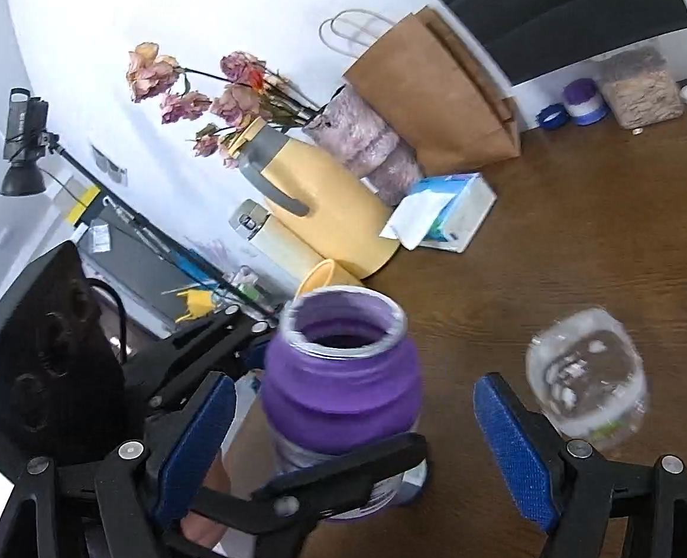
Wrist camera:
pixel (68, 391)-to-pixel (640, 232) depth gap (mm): 151
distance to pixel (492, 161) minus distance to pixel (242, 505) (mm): 413
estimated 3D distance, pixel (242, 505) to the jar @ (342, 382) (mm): 53
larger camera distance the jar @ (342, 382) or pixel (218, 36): pixel (218, 36)
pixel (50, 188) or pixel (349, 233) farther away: pixel (50, 188)
